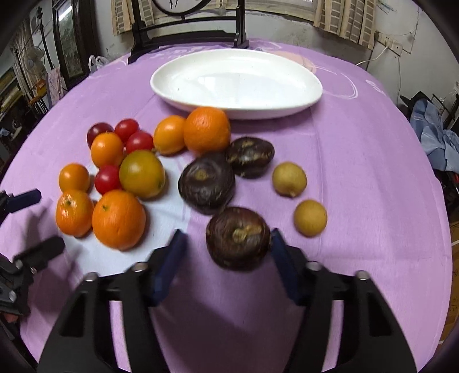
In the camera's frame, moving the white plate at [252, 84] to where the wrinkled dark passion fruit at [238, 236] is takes 3.3 centimetres left, 18.9 centimetres down and 13.6 centimetres back.
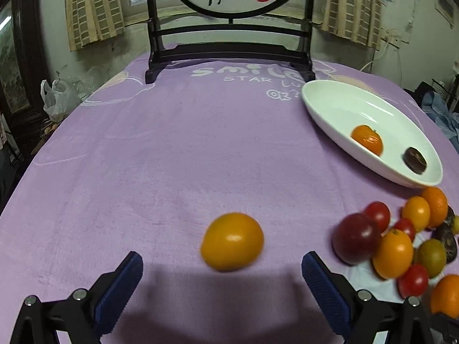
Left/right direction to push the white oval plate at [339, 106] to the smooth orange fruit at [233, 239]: left.
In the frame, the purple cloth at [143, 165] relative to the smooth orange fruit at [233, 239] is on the left.
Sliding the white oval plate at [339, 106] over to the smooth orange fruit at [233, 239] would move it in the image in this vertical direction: down.
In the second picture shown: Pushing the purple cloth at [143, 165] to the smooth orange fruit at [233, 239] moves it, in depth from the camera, closer
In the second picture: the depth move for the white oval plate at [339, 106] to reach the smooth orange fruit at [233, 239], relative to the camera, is closer
